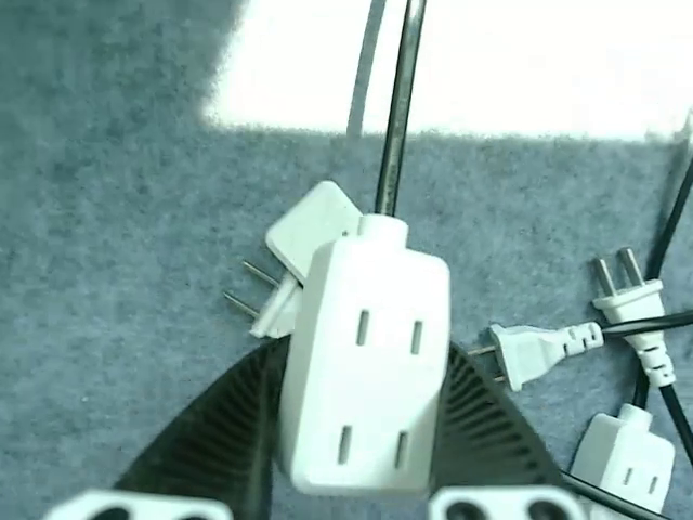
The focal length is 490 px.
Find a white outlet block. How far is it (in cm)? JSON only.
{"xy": [368, 412], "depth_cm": 9.9}
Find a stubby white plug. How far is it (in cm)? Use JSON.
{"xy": [309, 232], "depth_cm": 16.6}
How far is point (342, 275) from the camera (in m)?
0.102
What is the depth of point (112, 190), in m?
0.171
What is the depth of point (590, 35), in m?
0.194
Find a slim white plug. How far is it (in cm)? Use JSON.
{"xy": [536, 349], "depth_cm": 19.2}
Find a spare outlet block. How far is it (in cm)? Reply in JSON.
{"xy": [628, 469], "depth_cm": 19.3}
